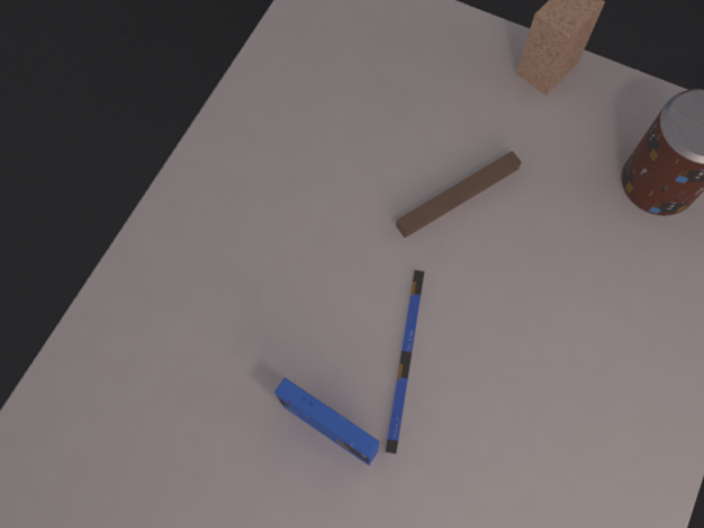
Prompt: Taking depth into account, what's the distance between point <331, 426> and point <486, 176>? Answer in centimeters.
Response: 29.3 centimetres.

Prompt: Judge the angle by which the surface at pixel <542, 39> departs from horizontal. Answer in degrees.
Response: 90 degrees.

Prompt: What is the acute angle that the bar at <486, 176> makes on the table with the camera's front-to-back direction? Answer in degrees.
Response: 60 degrees.

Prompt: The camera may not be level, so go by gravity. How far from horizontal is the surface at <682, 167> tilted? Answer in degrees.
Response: 90 degrees.

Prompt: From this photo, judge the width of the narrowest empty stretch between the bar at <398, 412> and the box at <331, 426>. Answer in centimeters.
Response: 0.6 centimetres.

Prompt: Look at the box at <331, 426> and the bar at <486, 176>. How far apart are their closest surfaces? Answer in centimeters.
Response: 18.2 centimetres.

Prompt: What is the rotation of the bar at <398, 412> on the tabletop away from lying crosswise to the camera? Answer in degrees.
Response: 80 degrees.

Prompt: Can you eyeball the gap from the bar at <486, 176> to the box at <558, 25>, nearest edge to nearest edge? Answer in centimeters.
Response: 8.5 centimetres.

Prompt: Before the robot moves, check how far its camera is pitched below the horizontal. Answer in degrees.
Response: 69 degrees.

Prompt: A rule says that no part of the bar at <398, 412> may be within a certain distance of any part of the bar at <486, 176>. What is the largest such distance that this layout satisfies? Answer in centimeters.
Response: 3.5 centimetres.

